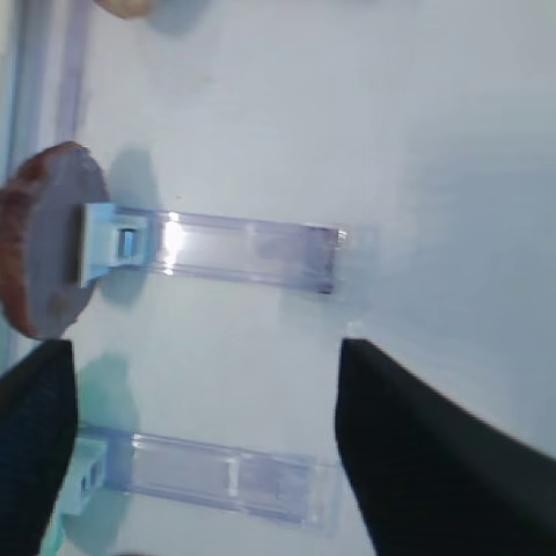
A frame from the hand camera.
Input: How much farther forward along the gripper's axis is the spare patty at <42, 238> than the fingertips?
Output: 11.4 cm
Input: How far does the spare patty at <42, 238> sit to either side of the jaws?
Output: 6.6 cm to the left
